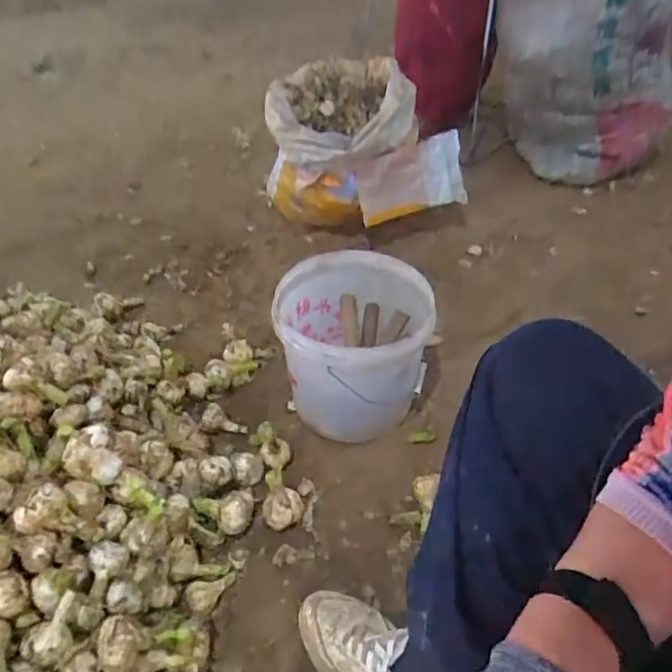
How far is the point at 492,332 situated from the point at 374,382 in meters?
0.379

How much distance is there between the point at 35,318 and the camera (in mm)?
930

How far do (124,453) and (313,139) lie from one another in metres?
0.662

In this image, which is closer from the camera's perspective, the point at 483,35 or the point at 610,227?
the point at 610,227

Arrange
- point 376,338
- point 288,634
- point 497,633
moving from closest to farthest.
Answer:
point 497,633 < point 288,634 < point 376,338

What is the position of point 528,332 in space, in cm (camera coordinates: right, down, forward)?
(18.1, -0.3, 51.1)

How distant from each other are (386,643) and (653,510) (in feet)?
1.165

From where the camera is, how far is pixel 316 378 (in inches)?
30.41

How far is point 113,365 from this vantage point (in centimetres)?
93.1

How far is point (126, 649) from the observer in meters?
0.585

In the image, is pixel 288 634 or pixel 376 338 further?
pixel 376 338

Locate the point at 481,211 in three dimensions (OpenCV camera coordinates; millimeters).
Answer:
(344, -293, 1280)

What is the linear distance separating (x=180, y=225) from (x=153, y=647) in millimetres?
1157

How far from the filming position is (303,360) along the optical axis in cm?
77.0

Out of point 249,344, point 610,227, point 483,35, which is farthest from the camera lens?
point 483,35

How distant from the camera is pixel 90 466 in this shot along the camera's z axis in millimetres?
706

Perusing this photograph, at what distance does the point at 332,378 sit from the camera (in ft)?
2.501

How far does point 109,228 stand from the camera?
1.306m

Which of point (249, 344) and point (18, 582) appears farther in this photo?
point (249, 344)

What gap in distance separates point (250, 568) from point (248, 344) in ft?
1.382

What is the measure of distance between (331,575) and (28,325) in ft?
2.031

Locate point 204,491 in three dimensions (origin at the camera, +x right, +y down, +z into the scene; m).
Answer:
(-0.196, 0.232, 0.811)

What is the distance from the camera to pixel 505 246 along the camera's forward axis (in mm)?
1218
